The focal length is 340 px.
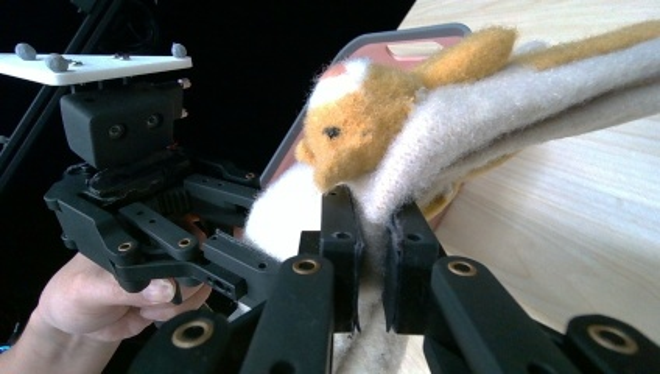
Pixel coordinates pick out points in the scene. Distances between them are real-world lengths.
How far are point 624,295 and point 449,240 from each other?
0.395ft

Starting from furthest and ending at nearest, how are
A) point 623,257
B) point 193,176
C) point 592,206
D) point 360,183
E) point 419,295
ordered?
1. point 592,206
2. point 623,257
3. point 193,176
4. point 360,183
5. point 419,295

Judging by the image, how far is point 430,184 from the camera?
103 mm

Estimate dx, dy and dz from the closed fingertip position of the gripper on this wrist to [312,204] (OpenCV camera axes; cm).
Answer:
(-1.5, 0.0, 0.3)

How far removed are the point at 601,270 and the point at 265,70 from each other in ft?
3.06

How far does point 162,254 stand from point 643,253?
265 mm

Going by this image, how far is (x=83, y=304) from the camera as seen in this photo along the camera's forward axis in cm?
18.6

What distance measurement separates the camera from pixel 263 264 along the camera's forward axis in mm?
127

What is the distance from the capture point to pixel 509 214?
269 millimetres

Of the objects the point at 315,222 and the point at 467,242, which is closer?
the point at 315,222

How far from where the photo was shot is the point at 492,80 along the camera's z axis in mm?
98

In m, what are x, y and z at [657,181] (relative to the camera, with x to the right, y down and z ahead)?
(0.207, -0.003, 0.213)

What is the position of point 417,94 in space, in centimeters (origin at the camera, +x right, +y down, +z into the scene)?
(2.6, -2.7, 9.8)

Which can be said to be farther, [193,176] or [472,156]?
[193,176]

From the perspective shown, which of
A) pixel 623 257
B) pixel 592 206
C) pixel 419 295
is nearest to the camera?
pixel 419 295

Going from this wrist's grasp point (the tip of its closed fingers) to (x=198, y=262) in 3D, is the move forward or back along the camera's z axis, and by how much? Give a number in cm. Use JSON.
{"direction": "forward", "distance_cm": 2.2}

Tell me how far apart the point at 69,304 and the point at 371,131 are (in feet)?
0.66

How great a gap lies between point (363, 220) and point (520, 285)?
0.663 feet

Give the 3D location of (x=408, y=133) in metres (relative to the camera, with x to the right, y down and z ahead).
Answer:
(0.022, -0.015, 0.095)

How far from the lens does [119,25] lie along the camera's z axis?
774 millimetres

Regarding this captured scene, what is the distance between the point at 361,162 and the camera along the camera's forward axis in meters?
0.10

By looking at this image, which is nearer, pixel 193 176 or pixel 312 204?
pixel 312 204

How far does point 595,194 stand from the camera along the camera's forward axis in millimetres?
233

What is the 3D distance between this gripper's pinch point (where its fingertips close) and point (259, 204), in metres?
0.06

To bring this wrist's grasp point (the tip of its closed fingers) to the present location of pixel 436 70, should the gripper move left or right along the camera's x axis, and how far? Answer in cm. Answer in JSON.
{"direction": "right", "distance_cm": 2.4}

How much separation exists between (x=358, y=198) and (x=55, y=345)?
0.795ft

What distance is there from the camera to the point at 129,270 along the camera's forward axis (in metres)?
0.13
